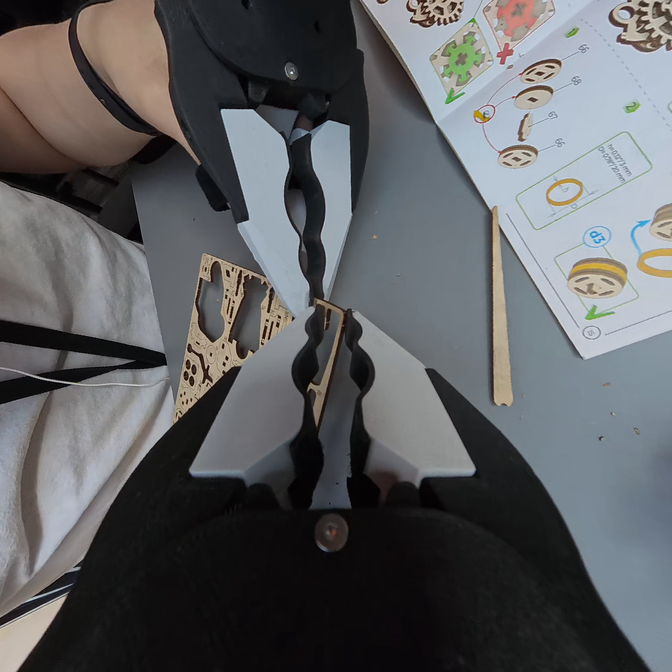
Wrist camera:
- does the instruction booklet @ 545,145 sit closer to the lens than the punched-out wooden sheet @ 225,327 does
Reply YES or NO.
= YES
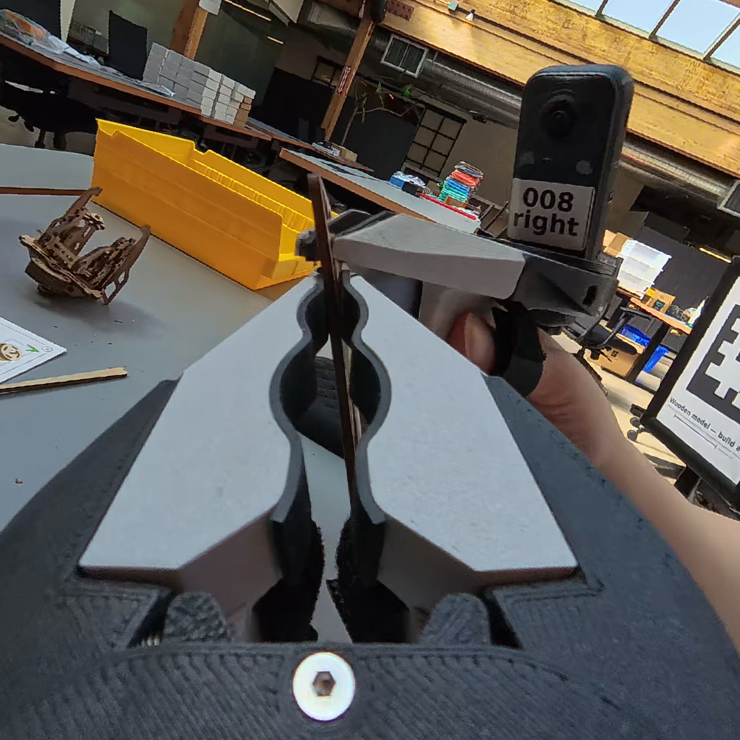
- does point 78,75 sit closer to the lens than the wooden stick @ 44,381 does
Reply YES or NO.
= NO
